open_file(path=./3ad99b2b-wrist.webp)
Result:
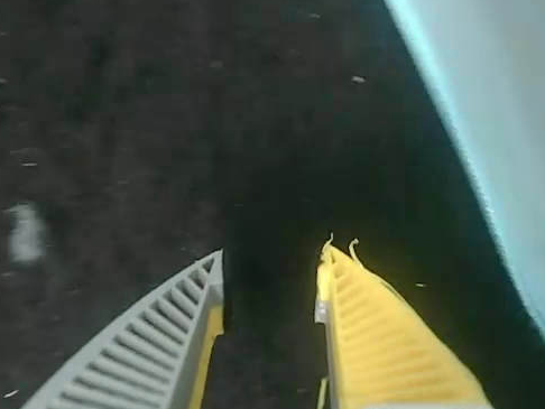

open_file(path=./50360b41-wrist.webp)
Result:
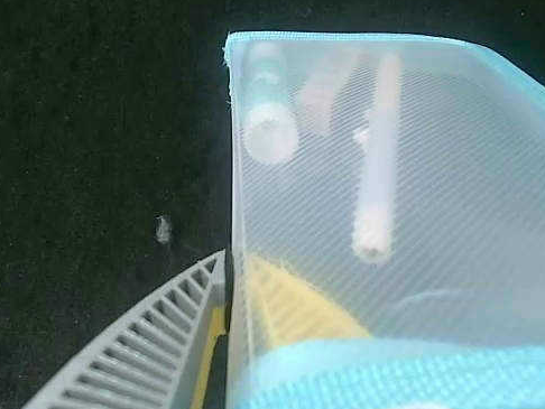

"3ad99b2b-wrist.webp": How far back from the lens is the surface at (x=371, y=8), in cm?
Approximately 12.3 cm.
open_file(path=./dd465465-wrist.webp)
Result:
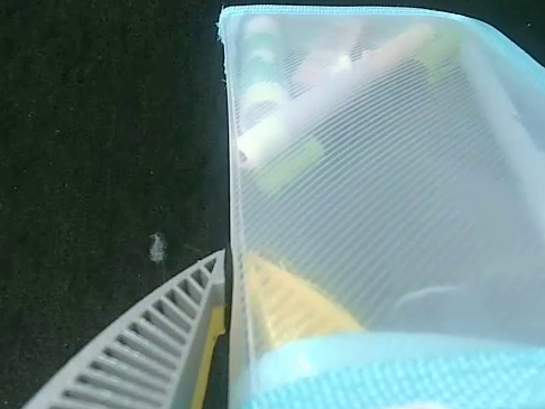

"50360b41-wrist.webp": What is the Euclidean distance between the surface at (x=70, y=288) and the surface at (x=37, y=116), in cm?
Straight line: 8.5 cm.
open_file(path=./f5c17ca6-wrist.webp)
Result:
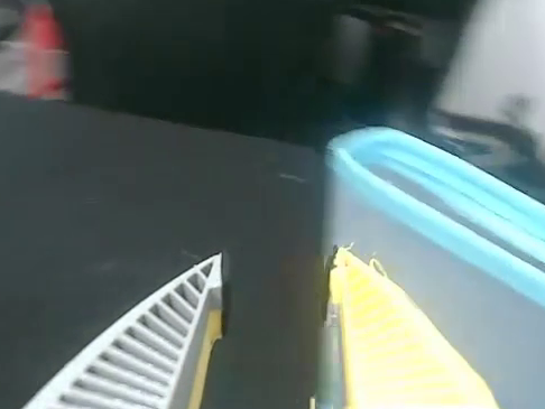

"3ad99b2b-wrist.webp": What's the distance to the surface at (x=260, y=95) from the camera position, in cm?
Close to 12.7 cm.
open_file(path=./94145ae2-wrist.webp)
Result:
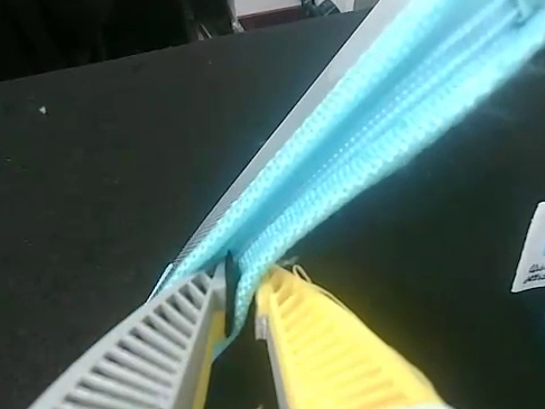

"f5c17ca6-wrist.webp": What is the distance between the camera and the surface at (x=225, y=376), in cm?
About 35.4 cm from the camera.
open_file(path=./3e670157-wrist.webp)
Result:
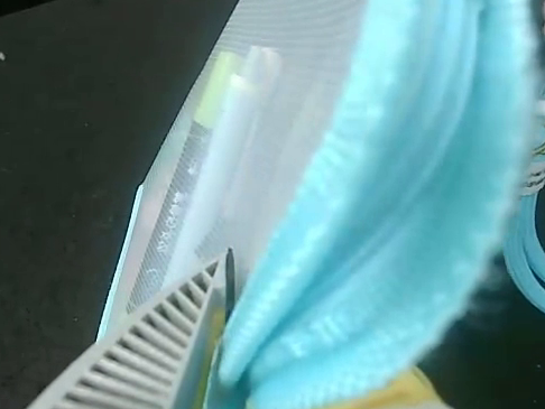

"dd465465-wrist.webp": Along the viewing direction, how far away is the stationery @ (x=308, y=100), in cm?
It's roughly 25.9 cm from the lens.
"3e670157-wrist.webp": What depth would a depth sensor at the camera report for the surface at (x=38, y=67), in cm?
36.6 cm, roughly.
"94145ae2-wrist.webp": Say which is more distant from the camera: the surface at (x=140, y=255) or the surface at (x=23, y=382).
The surface at (x=140, y=255) is the more distant one.
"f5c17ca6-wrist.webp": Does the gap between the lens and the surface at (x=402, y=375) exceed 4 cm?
Yes.
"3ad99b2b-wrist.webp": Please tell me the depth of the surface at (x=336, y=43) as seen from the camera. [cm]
Somewhere near 12.4 cm.
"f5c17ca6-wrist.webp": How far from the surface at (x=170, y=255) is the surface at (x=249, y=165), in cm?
About 15.0 cm, straight-line.
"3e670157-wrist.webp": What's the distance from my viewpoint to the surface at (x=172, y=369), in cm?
I'd say 8.7 cm.
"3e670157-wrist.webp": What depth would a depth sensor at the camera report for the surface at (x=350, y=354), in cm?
Looks like 8.6 cm.
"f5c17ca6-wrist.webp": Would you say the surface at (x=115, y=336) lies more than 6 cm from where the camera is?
Yes.
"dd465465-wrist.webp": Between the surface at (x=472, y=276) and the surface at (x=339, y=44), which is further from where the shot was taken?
It's the surface at (x=339, y=44).
